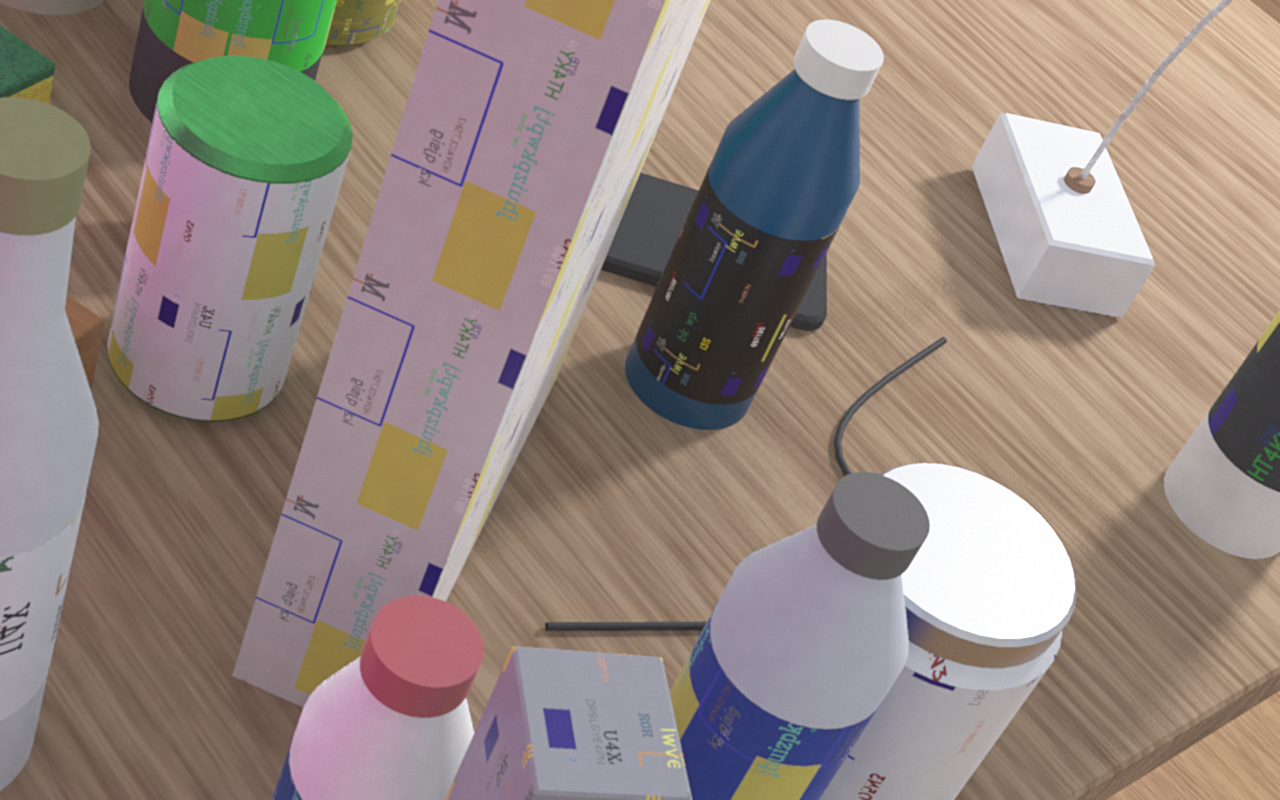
Which of these two is further from the camera: the can near <226, 236>, the surface at <425, 784>? The can near <226, 236> sits farther back.
quick q: the surface at <139, 692> farther from cam than the surface at <309, 308>? no
the bottle near <756, 235> vs the surface at <338, 654>, which is further away That would be the bottle near <756, 235>.
